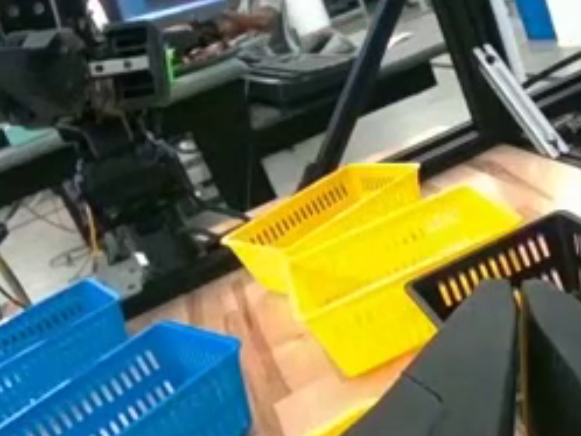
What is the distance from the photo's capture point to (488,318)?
0.09m

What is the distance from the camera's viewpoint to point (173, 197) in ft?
2.62

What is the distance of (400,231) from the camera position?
0.63 metres

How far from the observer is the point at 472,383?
0.07m

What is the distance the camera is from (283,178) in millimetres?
1155

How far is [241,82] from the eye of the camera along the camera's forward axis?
112.3 cm

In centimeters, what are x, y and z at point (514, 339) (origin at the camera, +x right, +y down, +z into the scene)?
(2.5, 1.4, 8.3)

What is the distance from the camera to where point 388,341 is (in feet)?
1.65

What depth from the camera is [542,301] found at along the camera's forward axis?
0.09 metres

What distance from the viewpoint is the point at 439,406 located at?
6.8 cm
